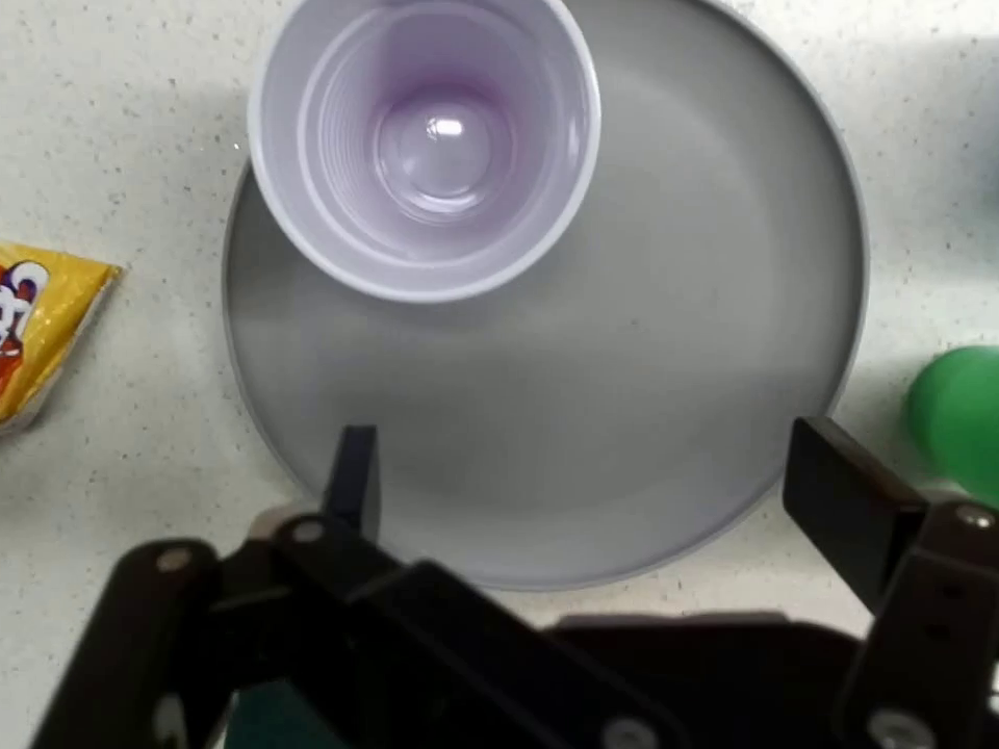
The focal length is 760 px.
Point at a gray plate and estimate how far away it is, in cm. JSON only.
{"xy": [584, 398], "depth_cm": 33.6}
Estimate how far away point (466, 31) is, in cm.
22.3
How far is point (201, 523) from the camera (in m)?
0.361
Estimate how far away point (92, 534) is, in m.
0.363
